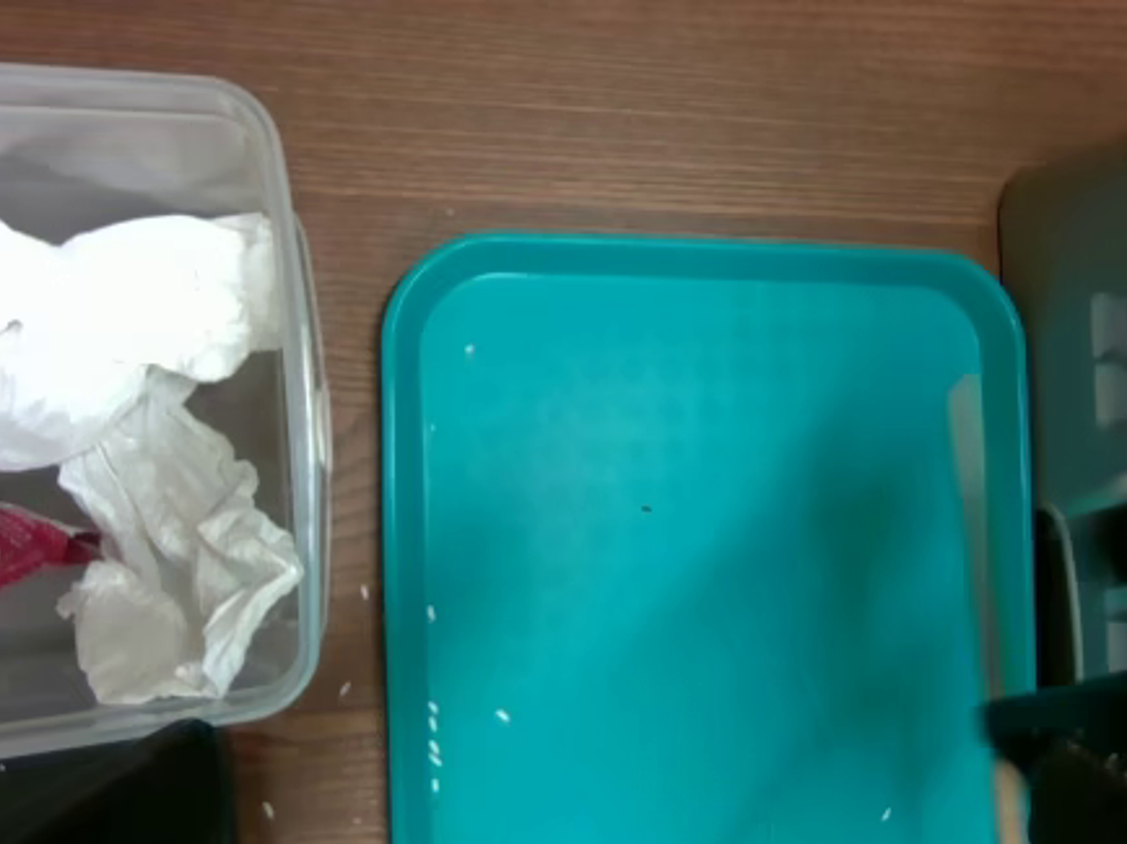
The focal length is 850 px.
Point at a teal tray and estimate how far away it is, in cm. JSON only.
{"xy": [692, 666], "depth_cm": 38.1}
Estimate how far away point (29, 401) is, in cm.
28.1
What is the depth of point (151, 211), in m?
0.315
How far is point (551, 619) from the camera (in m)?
0.366
